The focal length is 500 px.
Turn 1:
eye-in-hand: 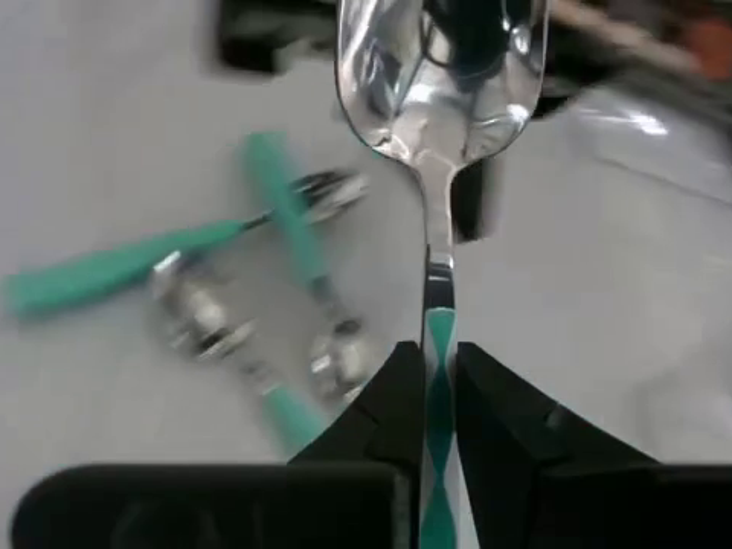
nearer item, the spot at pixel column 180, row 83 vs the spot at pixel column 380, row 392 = spot at pixel column 380, row 392
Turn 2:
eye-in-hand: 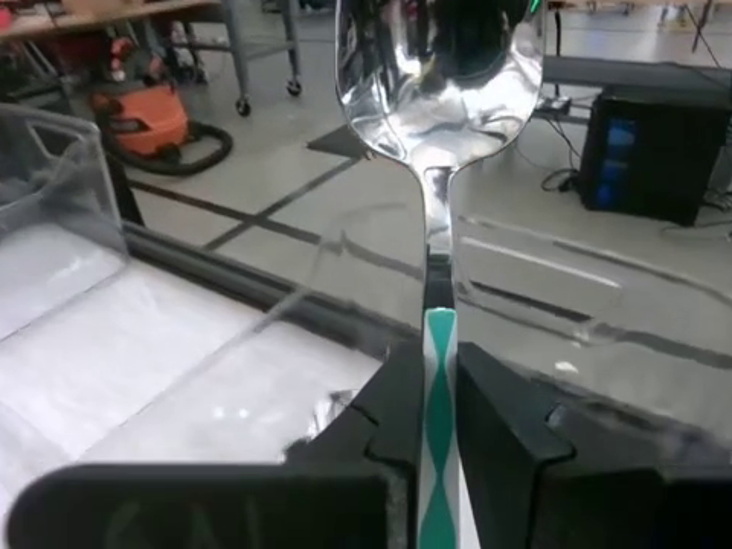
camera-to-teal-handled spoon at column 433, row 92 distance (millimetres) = 116
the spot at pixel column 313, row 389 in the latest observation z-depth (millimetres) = 282
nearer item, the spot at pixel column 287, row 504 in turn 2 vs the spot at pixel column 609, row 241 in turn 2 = spot at pixel column 287, row 504 in turn 2
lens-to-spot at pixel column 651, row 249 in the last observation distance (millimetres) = 1892
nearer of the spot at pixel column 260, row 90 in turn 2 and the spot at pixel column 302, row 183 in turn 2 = spot at pixel column 302, row 183 in turn 2
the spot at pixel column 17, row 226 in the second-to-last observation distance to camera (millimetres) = 247
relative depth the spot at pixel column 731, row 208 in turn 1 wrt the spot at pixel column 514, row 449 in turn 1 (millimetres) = 417
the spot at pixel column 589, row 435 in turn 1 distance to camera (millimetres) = 63
